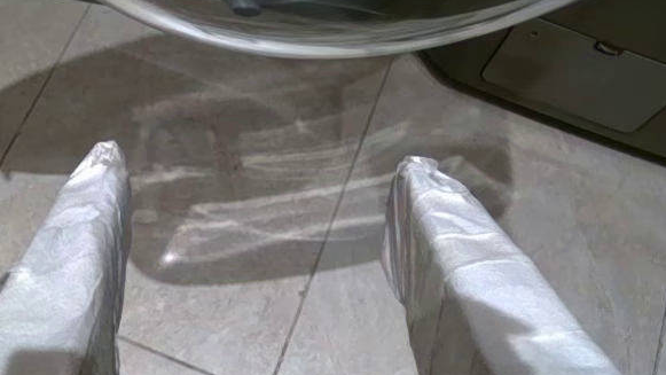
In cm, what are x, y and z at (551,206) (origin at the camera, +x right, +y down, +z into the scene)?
(22.0, 2.1, 84.2)

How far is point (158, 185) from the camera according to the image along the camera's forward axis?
30.36 inches

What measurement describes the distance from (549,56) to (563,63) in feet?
0.046

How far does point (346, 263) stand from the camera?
775 millimetres

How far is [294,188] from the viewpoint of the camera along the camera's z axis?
79.7 centimetres

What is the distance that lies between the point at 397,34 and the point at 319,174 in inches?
16.92

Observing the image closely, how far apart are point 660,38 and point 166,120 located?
0.466 metres

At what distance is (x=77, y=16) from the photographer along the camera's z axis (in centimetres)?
83.6

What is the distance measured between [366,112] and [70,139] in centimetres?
32.1

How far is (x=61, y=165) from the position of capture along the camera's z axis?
0.760 meters

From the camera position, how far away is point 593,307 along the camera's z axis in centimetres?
80.3

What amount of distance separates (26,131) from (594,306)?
60.8cm

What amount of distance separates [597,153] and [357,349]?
34.6 cm

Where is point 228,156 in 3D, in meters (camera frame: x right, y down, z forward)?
(-0.114, -0.034, 0.799)

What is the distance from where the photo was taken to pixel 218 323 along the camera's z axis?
0.726 metres

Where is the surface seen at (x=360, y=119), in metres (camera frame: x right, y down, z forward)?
(0.024, -0.074, 0.845)

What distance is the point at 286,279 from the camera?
2.482ft

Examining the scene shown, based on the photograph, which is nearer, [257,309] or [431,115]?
[257,309]

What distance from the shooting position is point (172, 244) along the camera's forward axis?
74.9 centimetres
